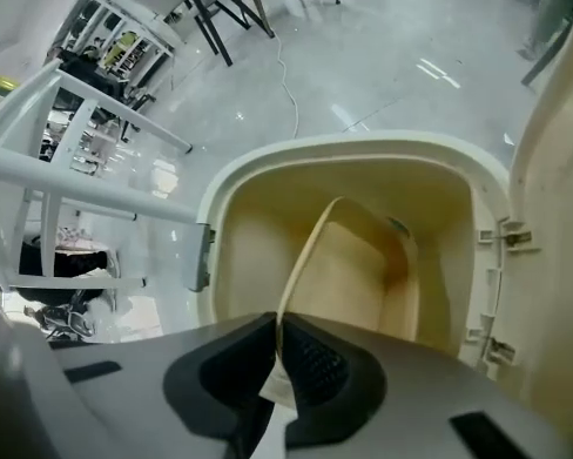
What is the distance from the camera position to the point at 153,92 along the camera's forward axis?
158.9cm

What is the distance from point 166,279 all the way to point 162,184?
59.3cm

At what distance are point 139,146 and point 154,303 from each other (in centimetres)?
148.8

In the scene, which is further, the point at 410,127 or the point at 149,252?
the point at 149,252

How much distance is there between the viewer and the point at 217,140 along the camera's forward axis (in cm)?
79.5

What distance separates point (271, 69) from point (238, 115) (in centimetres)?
31.9

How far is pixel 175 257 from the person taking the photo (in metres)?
0.794

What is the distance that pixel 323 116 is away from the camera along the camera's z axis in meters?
0.578

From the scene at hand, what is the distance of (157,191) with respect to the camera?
3.200 feet

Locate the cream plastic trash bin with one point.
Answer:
[346,146]

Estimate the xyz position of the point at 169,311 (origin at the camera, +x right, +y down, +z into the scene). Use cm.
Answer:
(-60.1, 43.1, 77.0)

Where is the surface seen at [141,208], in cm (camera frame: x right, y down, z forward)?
(-44.3, -6.3, 44.6)

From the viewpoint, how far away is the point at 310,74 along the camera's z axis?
0.631 metres

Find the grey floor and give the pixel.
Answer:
(370, 25)

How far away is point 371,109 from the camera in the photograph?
1.667 ft

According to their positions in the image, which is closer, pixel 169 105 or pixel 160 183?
pixel 160 183

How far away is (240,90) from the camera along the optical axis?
2.626ft

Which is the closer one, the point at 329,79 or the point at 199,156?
the point at 329,79

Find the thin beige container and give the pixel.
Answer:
(352, 274)

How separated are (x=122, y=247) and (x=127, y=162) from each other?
3.089 ft
